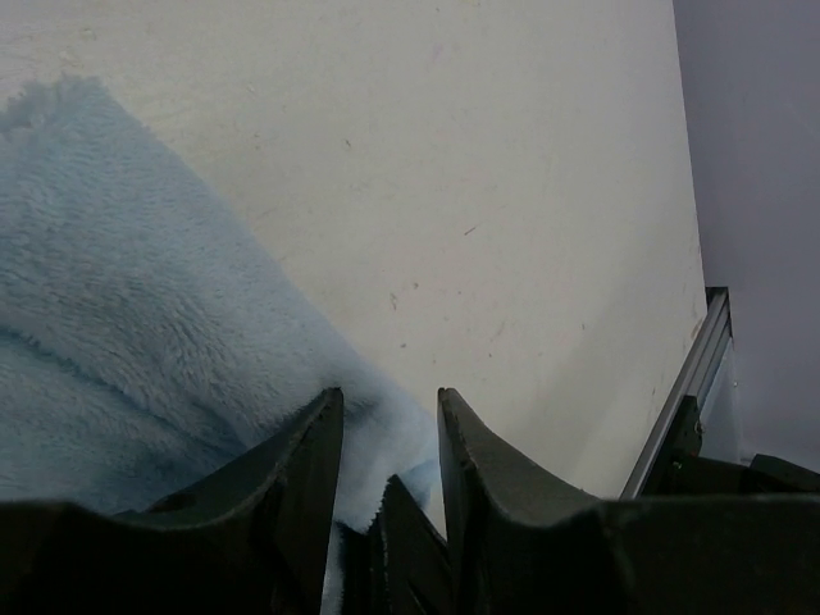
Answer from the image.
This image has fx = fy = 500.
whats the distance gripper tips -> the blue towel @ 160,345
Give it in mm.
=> around 63mm
